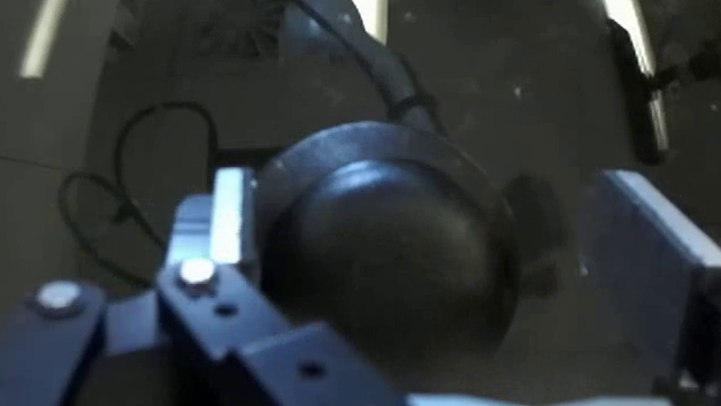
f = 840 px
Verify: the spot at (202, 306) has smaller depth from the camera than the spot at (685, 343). yes
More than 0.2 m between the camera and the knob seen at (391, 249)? no
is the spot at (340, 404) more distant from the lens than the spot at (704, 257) no
